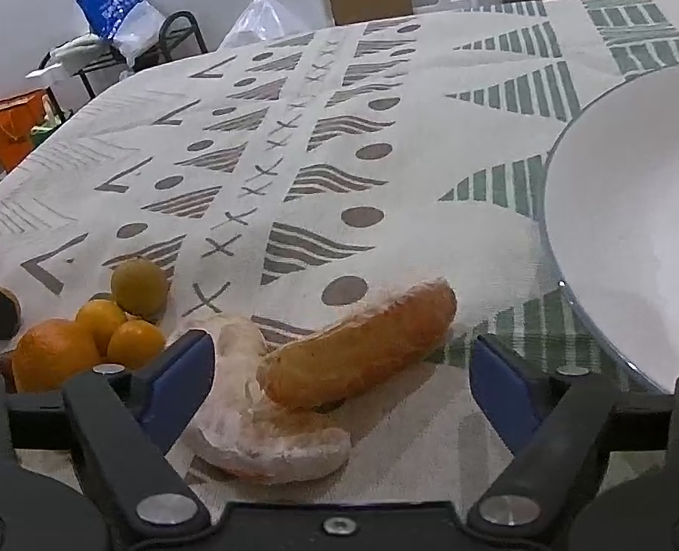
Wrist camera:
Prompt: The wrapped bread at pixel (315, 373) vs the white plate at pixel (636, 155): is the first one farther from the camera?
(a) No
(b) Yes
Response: (a)

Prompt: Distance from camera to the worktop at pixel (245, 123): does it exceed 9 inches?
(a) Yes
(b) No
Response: (a)

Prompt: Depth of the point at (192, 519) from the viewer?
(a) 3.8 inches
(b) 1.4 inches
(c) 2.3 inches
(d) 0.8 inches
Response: (c)

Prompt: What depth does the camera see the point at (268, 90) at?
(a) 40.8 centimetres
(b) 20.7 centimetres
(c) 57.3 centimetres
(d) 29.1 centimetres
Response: (a)

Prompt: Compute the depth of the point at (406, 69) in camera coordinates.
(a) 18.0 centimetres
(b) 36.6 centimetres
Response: (b)

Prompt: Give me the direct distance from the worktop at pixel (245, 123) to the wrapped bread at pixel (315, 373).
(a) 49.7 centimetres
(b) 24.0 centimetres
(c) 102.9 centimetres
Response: (b)

